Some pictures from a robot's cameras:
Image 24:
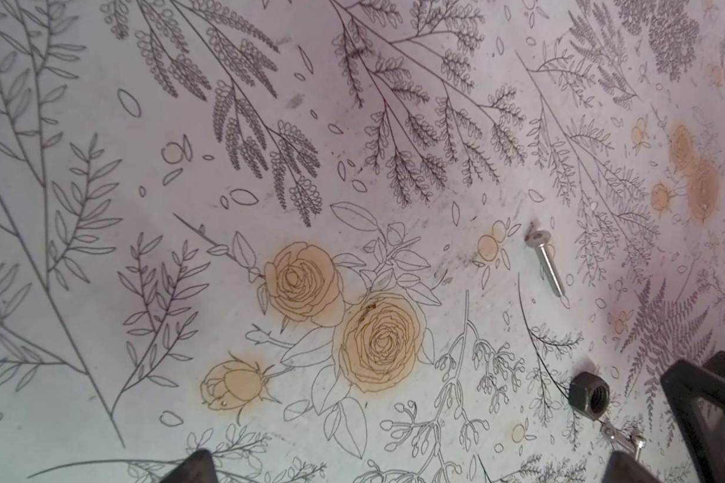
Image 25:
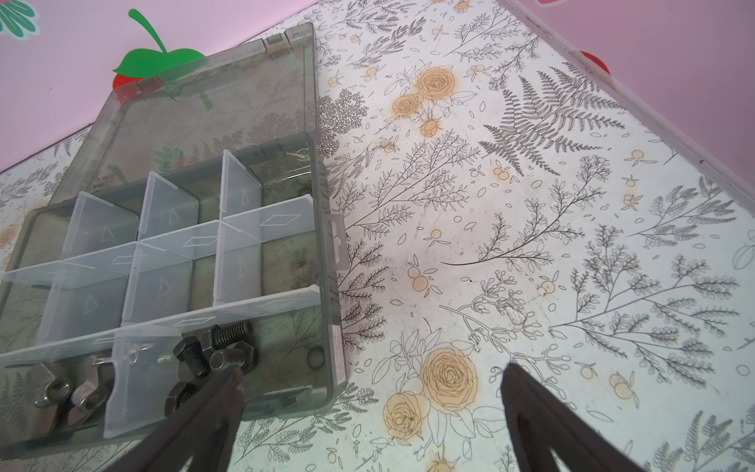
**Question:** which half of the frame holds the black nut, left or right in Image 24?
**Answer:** right

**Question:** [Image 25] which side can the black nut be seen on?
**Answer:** left

